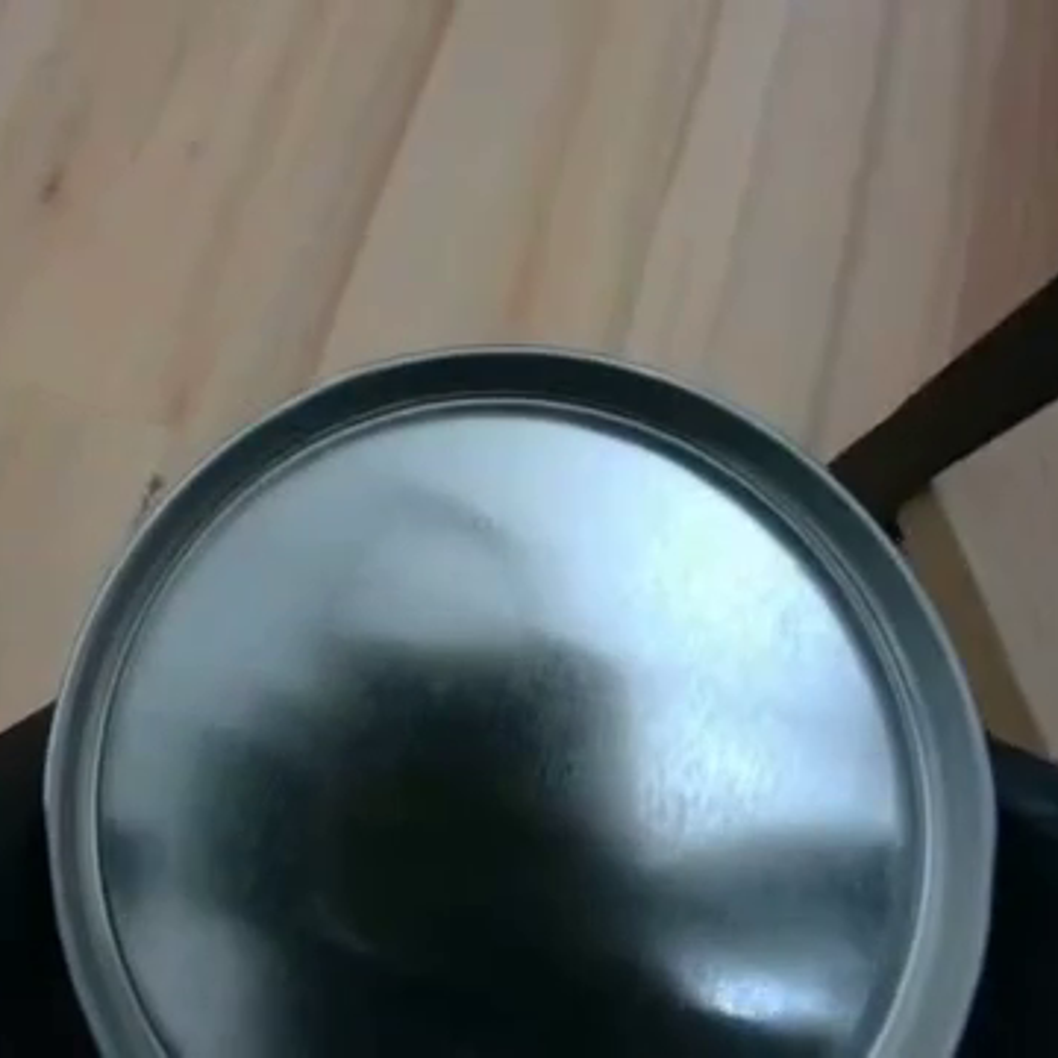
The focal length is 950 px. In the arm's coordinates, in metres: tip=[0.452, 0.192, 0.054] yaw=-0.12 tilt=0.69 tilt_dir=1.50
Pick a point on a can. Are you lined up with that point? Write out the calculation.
Can: pixel (515, 783)
Spot straight below the gripper: (496, 703)
Gap right in the image ≈ -0.001 m
Gap up in the image ≈ -0.012 m
Image right, in the arm's axes = (cos(yaw), sin(yaw)) = (cos(-0.12), sin(-0.12)) = (0.993, -0.120)
Image up, in the arm's axes = (-sin(yaw), cos(yaw)) = (0.120, 0.993)
Move = gap right × image right + gap up × image up = -0.001 × (0.993, -0.120) + (-0.012) × (0.120, 0.993) = (-0.002, -0.012) m
Target = tip + move = (0.452, 0.192) + (-0.002, -0.012) = (0.450, 0.180) m
Length of the move = √((-0.002)² + (-0.012)²) = 0.012 m
Lined up (within 0.02 m)? 0.012 < 0.02, so yes
